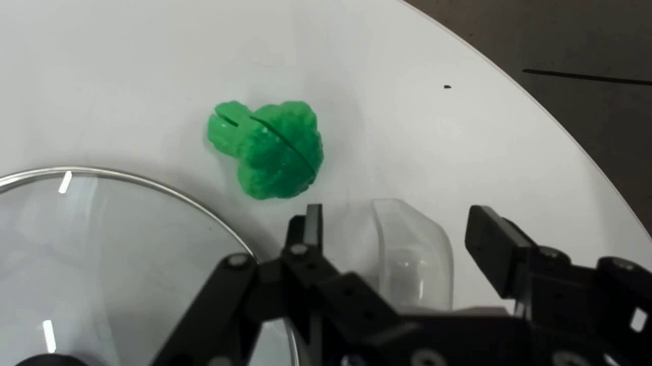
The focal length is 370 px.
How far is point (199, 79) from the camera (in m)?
0.213
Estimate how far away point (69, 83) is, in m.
0.211
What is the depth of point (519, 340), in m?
0.089
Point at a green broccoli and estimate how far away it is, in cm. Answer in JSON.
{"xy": [286, 147], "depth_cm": 16.5}
